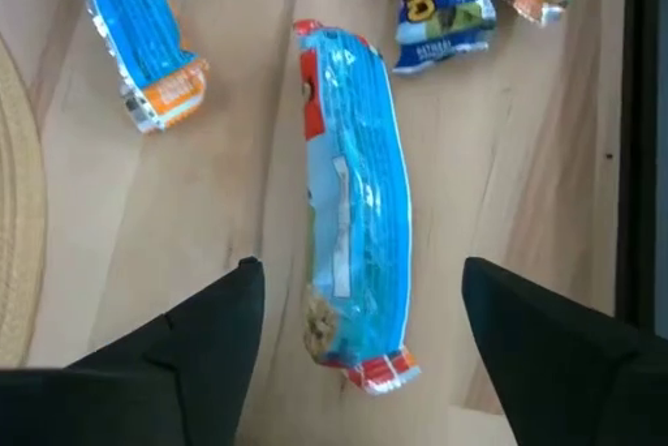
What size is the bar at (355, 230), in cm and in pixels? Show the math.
True size: about 12.0 cm
Endpoints: (346, 32), (363, 386)
Size in the image = sqrt((363 - 346)^2 + (386 - 32)^2) = 354 px
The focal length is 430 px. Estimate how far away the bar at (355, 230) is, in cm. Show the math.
Depth = focal length * true size / size in the image = 430 * 12.0 / 354 = 14.6 cm
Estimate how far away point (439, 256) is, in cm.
15.4
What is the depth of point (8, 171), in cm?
16.8
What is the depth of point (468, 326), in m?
0.148
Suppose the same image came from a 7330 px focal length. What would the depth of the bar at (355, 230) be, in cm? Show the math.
Depth = focal length * true size / size in the image = 7330 * 12.0 / 354 = 248.5 cm
